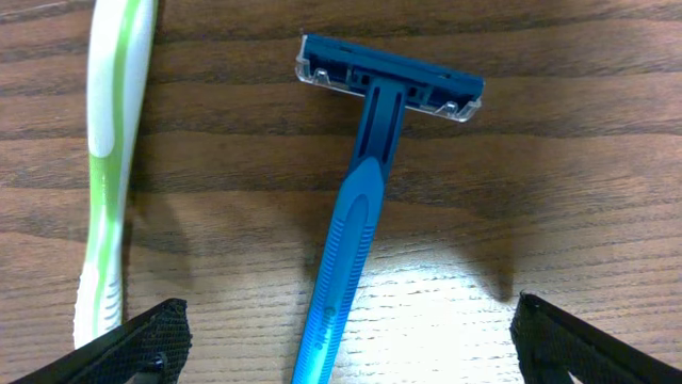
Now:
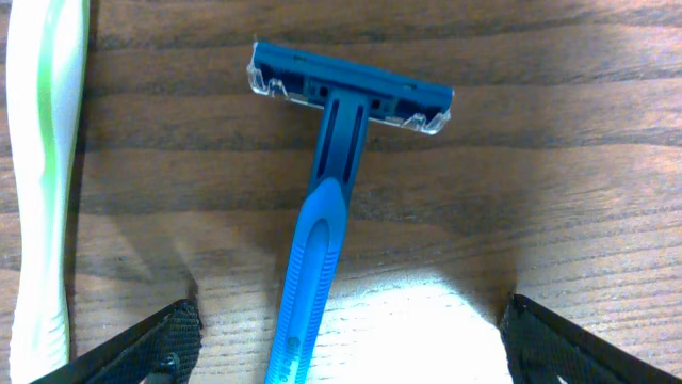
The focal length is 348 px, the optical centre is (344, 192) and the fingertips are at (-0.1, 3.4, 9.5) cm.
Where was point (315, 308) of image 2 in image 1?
[352, 280]
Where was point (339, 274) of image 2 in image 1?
[372, 252]
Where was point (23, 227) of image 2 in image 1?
[92, 201]
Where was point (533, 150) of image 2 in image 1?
[557, 139]
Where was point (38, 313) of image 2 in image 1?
[99, 280]
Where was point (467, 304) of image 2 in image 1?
[490, 285]
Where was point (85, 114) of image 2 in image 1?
[147, 100]
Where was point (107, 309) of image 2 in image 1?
[156, 280]
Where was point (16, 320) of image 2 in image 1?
[81, 287]
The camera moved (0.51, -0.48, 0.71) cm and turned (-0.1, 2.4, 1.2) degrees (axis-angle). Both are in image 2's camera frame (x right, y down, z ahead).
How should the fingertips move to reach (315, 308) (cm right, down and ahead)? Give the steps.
In image 1: (352, 280)
Lens distortion: small
Corrected for the turn = (352, 280) rotated by (0.1, -2.4, -1.2) degrees = (339, 279)
Parallax in y = 279 - 308 = -29 px
Pixels from centre = 279 - 192 = 87 px
Depth = (focal length * move down - pixels from centre * move ahead) / parallax = (348 * (-0.48) - 87 * 0.71) / (-29) = (-167.04 - 61.77) / (-29) = -228.81 / (-29) = 7.9 cm
Right of the camera = (x - centre x) * depth / focal length = (315 - 344) * 7.9 / 348 = -0.7 cm
Down from the camera = (y - centre y) * depth / focal length = (308 - 192) * 7.9 / 348 = 2.6 cm
From the fingertips = (right, down, depth) - fingertips = (-0.7, 2.6, 7.9) - (-0.1, 3.4, 9.5) = (-0.6, -0.8, -1.6) cm
Would the fingertips close on that exact spot? maybe
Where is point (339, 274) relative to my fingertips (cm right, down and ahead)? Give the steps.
In image 1: (372, 252)
Lens distortion: small
Corrected for the turn = (372, 252) rotated by (0.1, -2.4, -1.2) degrees = (359, 251)
Parallax in y = 251 - 274 = -23 px
Pixels from centre = 251 - 192 = 59 px
Depth = (focal length * move down - pixels from centre * move ahead) / parallax = (348 * (-0.48) - 59 * 0.71) / (-23) = (-167.04 - 41.89) / (-23) = -208.93 / (-23) = 9.1 cm
Right of the camera = (x - centre x) * depth / focal length = (339 - 344) * 9.1 / 348 = -0.1 cm
Down from the camera = (y - centre y) * depth / focal length = (274 - 192) * 9.1 / 348 = 2.1 cm
From the fingertips = (right, down, depth) - fingertips = (-0.1, 2.1, 9.1) - (-0.1, 3.4, 9.5) = (0.0, -1.3, -0.4) cm
Would the fingertips close on that exact spot? maybe
